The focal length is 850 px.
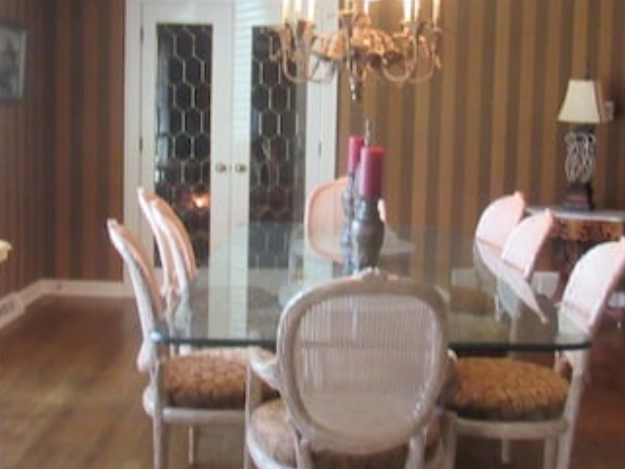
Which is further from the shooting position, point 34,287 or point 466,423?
point 34,287

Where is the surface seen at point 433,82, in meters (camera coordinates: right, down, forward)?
(0.84, -1.05, 5.78)

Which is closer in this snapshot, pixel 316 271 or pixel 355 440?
pixel 355 440

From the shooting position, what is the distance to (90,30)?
5819 mm

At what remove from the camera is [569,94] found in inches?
213

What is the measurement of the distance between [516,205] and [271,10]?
2.53 metres

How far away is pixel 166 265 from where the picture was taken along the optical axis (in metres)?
3.23

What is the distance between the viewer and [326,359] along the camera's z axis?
2.11 metres

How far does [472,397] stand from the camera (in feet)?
8.71

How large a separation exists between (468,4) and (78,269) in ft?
10.7

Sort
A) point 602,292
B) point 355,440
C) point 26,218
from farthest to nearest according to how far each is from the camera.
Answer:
1. point 26,218
2. point 602,292
3. point 355,440

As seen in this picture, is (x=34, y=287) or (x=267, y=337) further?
(x=34, y=287)

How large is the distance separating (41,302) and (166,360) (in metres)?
3.35

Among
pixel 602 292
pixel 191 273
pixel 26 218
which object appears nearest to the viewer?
pixel 602 292

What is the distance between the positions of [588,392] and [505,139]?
2.19 m

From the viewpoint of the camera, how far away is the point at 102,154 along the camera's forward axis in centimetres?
595

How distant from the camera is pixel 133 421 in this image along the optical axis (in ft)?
12.1

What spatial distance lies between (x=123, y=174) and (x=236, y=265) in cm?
288

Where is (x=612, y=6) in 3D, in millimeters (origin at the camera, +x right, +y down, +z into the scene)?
(2065, -1567, 5658)

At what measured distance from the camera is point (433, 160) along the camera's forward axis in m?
5.86

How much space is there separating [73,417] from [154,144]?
261cm

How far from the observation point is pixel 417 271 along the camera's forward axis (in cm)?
328

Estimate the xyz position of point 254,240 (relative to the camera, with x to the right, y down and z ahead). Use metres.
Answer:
(-0.27, 0.02, 3.96)
